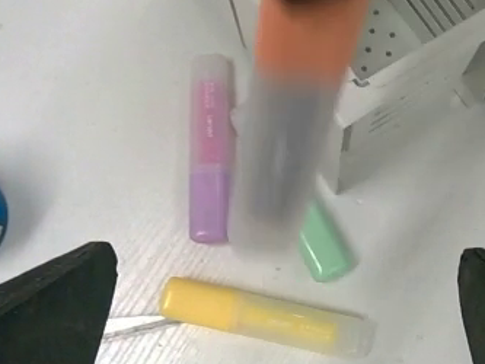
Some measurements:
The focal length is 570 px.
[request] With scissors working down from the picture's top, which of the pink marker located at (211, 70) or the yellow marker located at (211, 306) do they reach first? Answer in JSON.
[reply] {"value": "the pink marker"}
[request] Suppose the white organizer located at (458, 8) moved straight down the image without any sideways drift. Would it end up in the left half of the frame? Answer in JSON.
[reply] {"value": "no"}
